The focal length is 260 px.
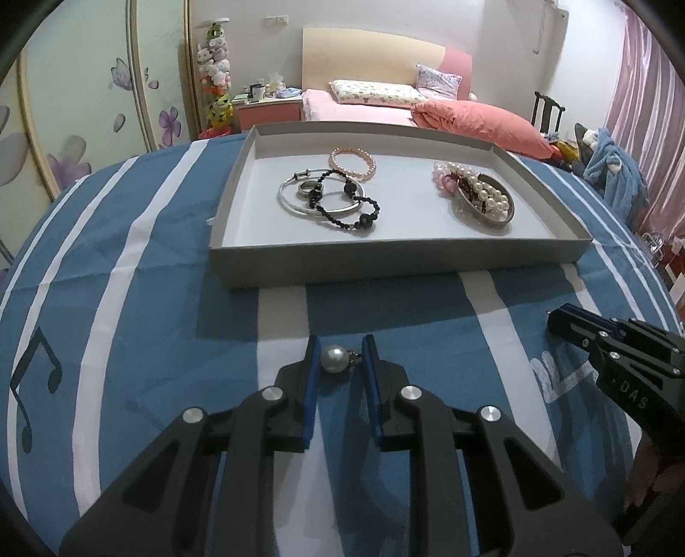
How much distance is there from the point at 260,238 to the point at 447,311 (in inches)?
5.16

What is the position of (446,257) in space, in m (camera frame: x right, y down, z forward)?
(0.063, -0.013, 0.149)

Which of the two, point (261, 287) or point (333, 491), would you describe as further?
point (261, 287)

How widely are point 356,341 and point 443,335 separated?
5.0cm

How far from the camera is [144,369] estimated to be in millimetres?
109

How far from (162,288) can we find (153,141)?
1470mm

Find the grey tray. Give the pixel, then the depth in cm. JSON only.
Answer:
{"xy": [385, 266], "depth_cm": 14.8}

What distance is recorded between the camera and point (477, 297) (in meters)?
0.156

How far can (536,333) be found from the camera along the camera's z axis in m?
0.141

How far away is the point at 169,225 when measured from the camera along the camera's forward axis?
18.2 cm

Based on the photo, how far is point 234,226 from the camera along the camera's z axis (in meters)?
0.169

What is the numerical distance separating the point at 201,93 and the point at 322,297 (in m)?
2.158

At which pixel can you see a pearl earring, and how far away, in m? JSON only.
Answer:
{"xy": [334, 360], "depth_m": 0.114}

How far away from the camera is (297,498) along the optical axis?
8.2 centimetres

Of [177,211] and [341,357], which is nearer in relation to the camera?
[341,357]

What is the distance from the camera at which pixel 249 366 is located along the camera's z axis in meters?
0.120

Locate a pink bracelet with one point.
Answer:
(353,165)

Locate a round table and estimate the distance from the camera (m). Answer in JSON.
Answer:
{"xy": [129, 300], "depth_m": 0.134}

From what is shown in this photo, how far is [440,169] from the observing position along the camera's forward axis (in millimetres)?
245

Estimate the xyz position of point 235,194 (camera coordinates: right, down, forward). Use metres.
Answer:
(-0.079, -0.062, 0.176)

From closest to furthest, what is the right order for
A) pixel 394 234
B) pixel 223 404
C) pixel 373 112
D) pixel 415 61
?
pixel 223 404 < pixel 394 234 < pixel 373 112 < pixel 415 61
